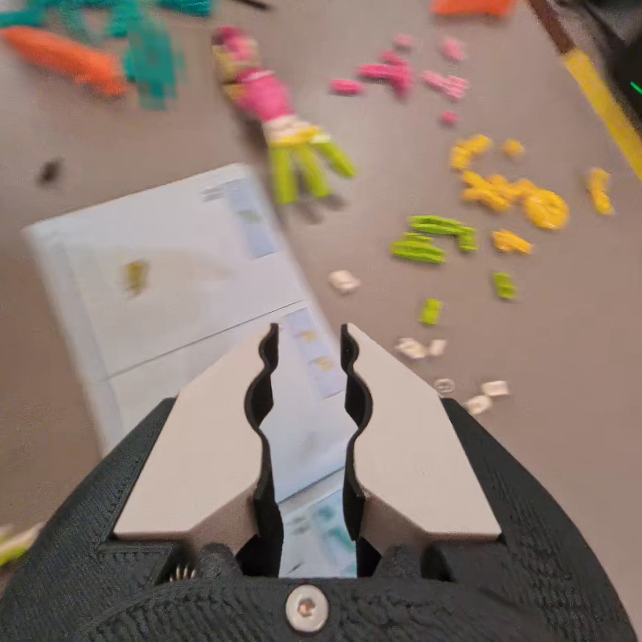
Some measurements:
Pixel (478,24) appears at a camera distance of 0.331 m.
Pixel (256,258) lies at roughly 0.219 m from the camera.
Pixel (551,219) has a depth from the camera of 0.264 m.
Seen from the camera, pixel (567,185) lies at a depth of 0.285 m.
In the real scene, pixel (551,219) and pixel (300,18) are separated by 0.238 m, point to point.
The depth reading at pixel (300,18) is 0.299 m.
